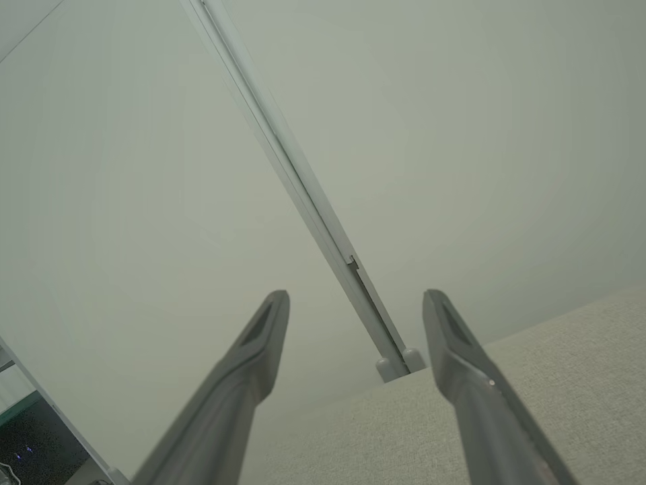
(1) What is the true 3D distance from the spot at (262, 380) to the spot at (403, 360)? A rough figure will do.
Solution: I'd say 0.78 m.
(2) Taking depth into account, what's the distance between the spot at (113, 426) and the spot at (260, 274)? A rough figure will do.
Solution: About 0.69 m, straight-line.
(3) From the camera, how far is the spot at (17, 232)? A rough figure will do.
Solution: The camera is 0.86 m from the spot at (17, 232).
(4) I want to know how far the spot at (254, 199) is from the camera. A rough figure will do.
Solution: About 0.74 m.
(5) Of the spot at (113, 426) and the spot at (403, 360), which lies nearer to the camera?
Solution: The spot at (403, 360), I think.
(6) Tell me how far into the scene the spot at (301, 151) sits, measured from the camera. A rough figure will do.
Solution: It's about 0.70 m away.
(7) Distance of the spot at (260, 274) from the lens? A rough figure will do.
Solution: 0.78 m.
(8) Tell me the distance from the viewpoint to the spot at (262, 380). A rough figure will do.
Solution: It's about 0.08 m away.
